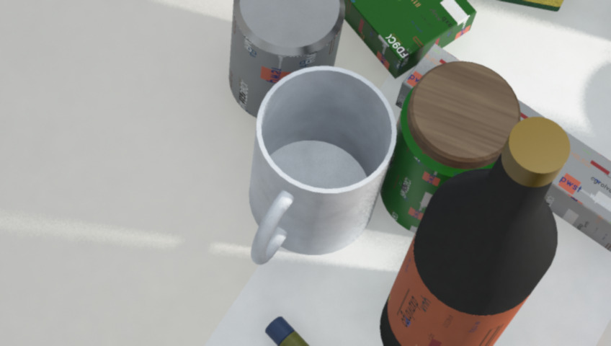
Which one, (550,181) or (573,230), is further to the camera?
(573,230)

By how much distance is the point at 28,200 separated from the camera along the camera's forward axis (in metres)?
0.944

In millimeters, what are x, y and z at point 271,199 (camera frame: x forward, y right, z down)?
(886, -22, 17)

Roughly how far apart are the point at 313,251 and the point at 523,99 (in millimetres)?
202

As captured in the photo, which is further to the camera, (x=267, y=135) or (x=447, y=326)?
(x=267, y=135)

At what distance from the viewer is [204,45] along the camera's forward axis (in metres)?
1.003

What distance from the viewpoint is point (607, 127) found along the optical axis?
3.289ft

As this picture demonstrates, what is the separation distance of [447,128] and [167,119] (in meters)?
0.229

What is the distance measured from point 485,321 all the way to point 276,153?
0.789 ft

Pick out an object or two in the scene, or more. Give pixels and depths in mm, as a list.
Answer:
- mug (319, 151): 971 mm
- bottle (480, 246): 722 mm

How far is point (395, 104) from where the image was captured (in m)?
0.996

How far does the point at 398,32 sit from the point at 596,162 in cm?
17.0

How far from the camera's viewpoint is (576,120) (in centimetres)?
100.2

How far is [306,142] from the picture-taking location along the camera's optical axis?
97.3cm

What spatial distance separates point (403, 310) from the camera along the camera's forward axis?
0.843 metres

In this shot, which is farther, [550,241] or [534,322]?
[534,322]

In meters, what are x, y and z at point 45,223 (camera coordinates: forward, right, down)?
(0.938, -0.179, 0.034)

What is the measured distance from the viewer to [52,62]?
0.987 metres
